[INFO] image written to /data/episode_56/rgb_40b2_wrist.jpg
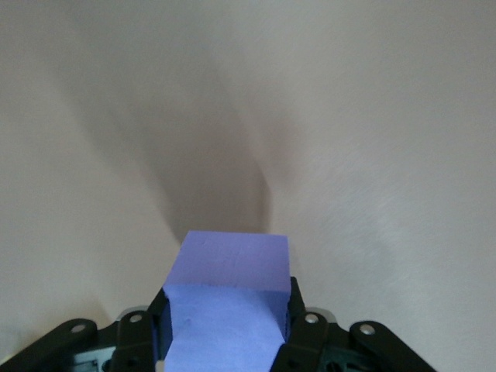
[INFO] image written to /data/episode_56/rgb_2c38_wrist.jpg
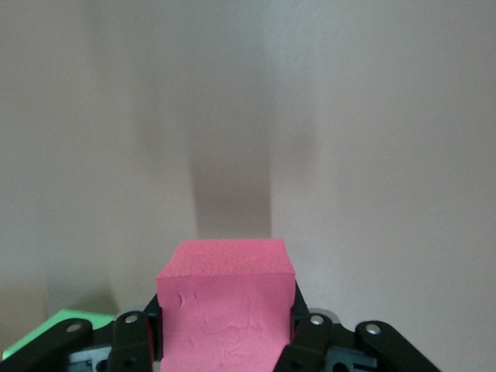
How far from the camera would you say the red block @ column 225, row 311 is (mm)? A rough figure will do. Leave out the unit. 124
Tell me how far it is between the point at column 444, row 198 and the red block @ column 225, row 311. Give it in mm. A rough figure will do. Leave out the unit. 209
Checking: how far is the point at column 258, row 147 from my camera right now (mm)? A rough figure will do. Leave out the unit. 246
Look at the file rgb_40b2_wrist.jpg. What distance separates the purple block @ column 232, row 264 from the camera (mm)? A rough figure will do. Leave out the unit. 144
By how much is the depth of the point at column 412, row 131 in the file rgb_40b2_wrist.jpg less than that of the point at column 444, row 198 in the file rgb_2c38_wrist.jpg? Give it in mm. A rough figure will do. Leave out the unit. 50
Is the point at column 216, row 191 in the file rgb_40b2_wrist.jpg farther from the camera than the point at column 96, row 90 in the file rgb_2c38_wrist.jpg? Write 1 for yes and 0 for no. 0
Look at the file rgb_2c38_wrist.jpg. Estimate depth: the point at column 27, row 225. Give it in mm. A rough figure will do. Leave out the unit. 272
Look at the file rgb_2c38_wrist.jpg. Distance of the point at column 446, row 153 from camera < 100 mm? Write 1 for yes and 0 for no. 0
